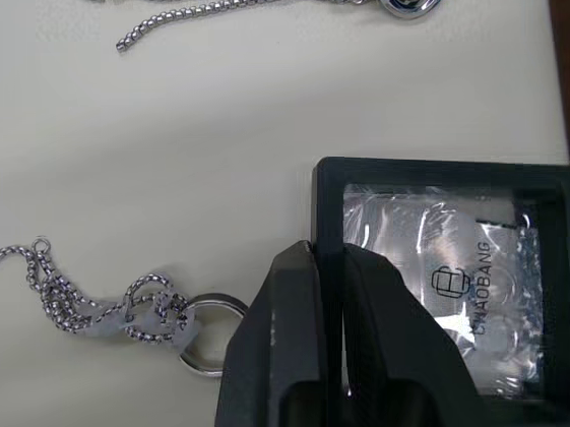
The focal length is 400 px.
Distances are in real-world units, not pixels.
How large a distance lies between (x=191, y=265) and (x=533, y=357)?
0.305 ft

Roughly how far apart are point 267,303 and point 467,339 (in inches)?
2.30

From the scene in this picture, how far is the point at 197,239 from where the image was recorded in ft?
0.364

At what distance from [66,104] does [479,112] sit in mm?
121

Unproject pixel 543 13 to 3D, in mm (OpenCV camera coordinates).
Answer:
(82, -64, 123)

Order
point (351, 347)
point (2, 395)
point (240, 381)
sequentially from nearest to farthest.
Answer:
point (240, 381) → point (351, 347) → point (2, 395)

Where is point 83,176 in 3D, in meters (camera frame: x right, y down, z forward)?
(-0.056, -0.010, 0.111)

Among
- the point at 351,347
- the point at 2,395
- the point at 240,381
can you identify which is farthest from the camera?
the point at 2,395

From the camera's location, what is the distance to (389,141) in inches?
4.58

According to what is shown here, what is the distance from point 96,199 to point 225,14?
0.216 feet

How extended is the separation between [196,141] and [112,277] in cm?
4.4

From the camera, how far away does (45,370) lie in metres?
0.105

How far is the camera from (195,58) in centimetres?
11.6

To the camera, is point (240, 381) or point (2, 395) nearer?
point (240, 381)

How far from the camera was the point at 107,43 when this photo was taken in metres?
0.116

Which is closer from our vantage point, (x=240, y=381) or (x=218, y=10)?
(x=240, y=381)

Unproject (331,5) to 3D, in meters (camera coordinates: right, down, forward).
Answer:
(0.014, -0.063, 0.120)

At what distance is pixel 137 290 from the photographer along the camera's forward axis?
4.24 inches

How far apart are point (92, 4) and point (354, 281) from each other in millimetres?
109

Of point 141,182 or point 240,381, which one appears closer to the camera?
point 240,381

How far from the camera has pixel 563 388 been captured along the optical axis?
0.297 ft

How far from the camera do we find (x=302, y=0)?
120 millimetres

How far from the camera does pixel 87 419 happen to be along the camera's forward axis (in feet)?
0.341
